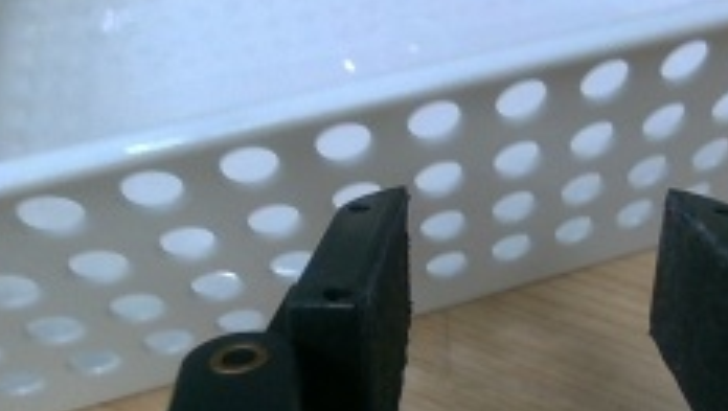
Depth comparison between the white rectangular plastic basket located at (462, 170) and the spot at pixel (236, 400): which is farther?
the white rectangular plastic basket located at (462, 170)
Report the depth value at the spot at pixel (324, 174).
about 10.0 cm
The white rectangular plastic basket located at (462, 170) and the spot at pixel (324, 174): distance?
about 2.5 cm
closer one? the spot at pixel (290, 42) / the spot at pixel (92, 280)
the spot at pixel (92, 280)
